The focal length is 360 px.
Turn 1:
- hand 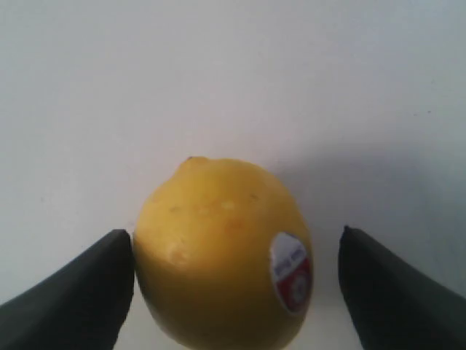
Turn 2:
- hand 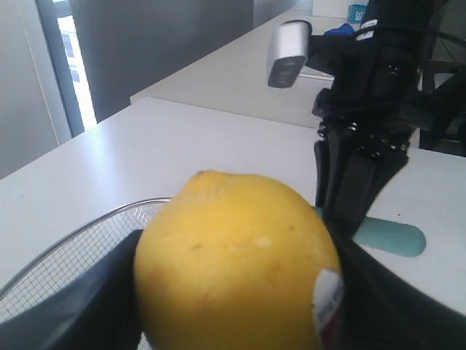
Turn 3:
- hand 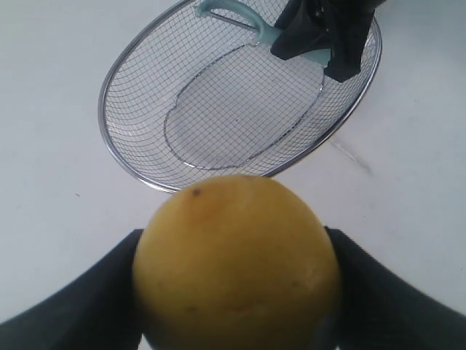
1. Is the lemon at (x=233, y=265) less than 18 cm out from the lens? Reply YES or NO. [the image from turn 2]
YES
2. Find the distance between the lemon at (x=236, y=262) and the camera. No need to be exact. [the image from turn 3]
8 cm
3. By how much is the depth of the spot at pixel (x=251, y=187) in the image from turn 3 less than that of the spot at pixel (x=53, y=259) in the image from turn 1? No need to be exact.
5 cm
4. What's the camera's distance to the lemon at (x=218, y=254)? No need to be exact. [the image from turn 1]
9 cm
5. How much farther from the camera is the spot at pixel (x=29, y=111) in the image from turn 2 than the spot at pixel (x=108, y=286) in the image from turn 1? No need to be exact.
93 cm
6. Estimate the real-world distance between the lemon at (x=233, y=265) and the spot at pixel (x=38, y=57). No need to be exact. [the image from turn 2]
110 cm
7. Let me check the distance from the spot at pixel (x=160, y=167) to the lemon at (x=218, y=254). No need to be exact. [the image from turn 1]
8 cm
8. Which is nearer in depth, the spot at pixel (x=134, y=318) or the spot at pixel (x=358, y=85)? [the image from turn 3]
the spot at pixel (x=134, y=318)
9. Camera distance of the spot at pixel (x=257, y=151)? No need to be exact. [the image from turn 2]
67 cm
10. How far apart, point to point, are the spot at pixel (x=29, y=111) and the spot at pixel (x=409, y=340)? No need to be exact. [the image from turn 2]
115 cm
